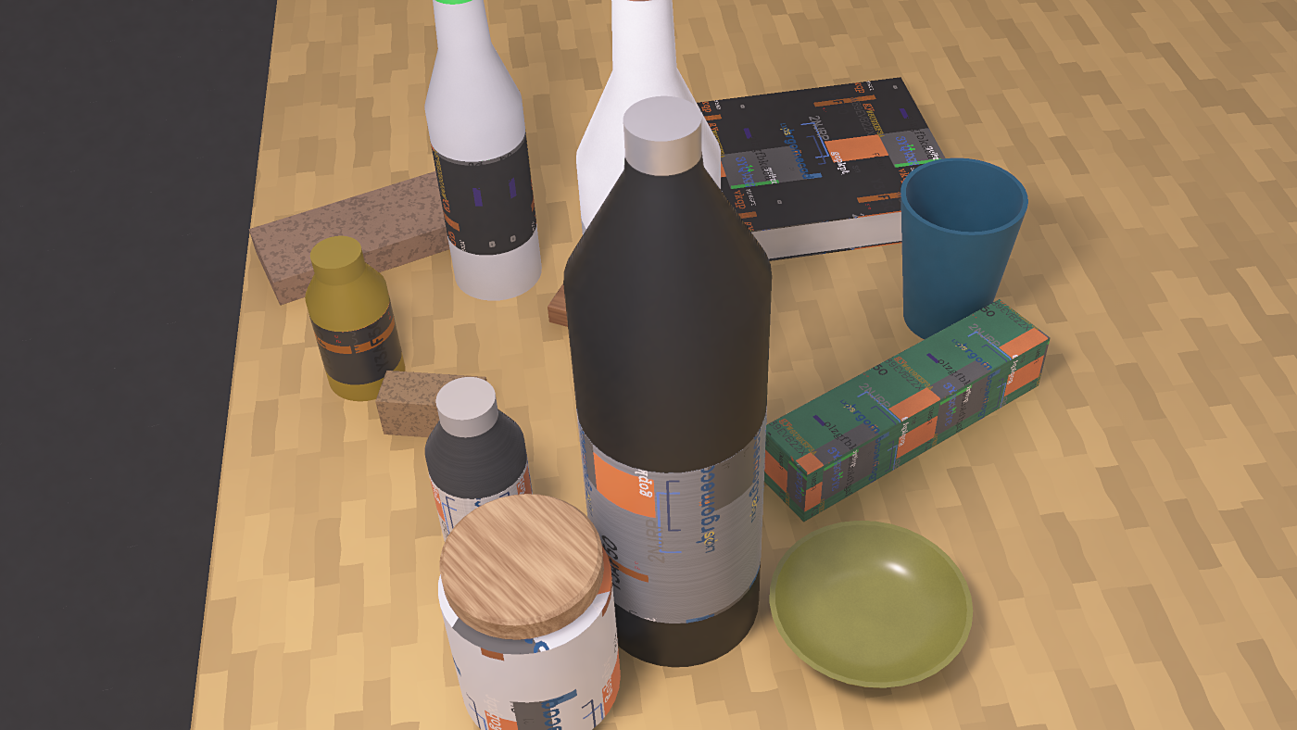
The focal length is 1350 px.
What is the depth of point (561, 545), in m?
0.623
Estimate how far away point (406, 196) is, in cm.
95.8
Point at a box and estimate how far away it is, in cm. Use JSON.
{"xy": [368, 218], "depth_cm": 94.2}
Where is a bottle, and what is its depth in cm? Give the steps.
Location: (673, 392)
Edge pixels: (573, 381), (767, 381)
Apparent size = 767 − 573 = 194 px
Actual size ≈ 8.4 cm
Depth = focal length × actual size ÷ apparent size = 1350 × 8.4 ÷ 194 = 58.5 cm
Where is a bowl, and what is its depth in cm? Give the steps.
Location: (871, 604)
Edge pixels: (770, 604), (972, 604)
Apparent size = 972 − 770 = 202 px
Actual size ≈ 10.4 cm
Depth = focal length × actual size ÷ apparent size = 1350 × 10.4 ÷ 202 = 69.5 cm
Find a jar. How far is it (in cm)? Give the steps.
Location: (530, 615)
Edge pixels: (444, 621), (613, 606)
Apparent size = √((613 − 444)² + (621 − 606)²) = 170 px
Actual size ≈ 7.8 cm
Depth = focal length × actual size ÷ apparent size = 1350 × 7.8 ÷ 170 = 61.9 cm
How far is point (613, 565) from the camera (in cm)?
66.0
